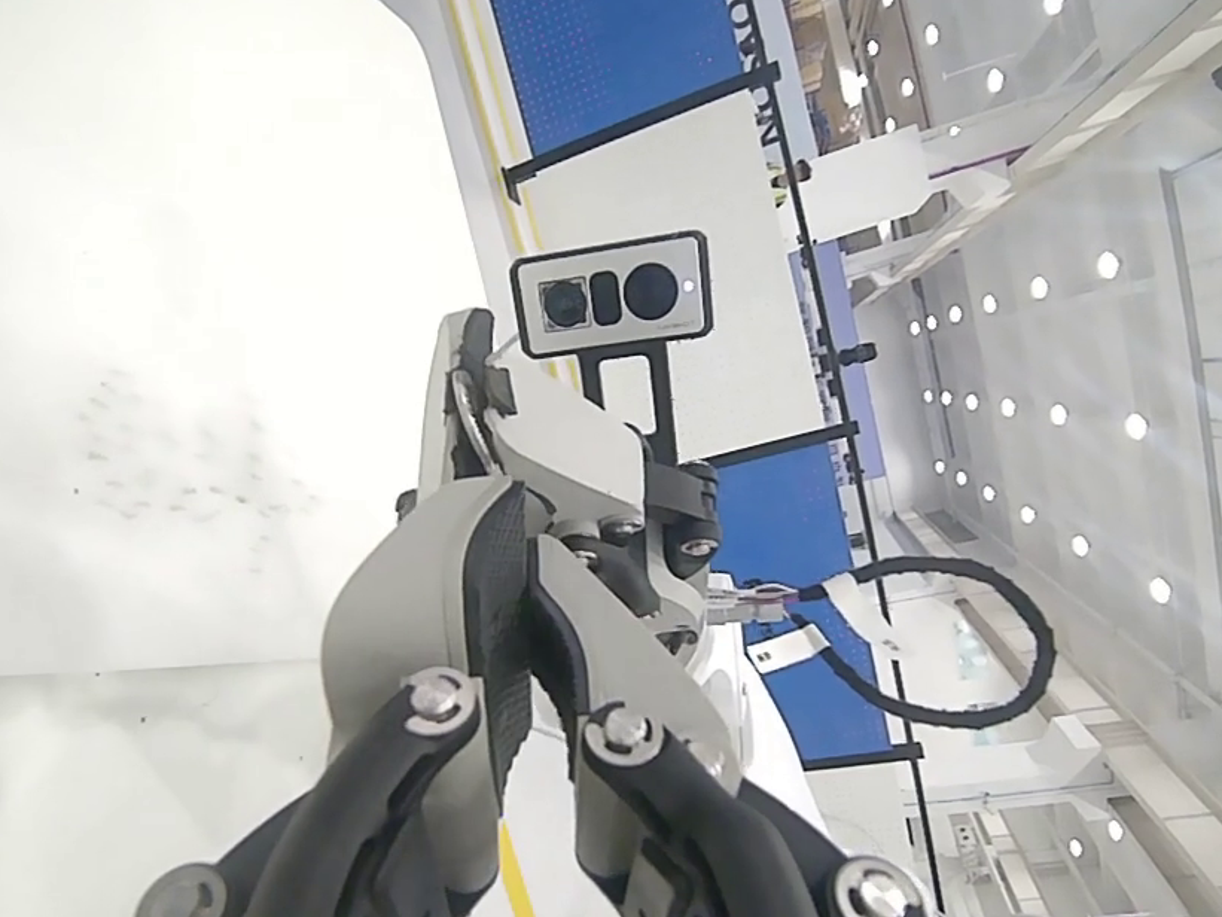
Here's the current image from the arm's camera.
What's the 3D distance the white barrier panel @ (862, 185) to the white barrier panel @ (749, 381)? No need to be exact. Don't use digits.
two hundred twenty-four centimetres

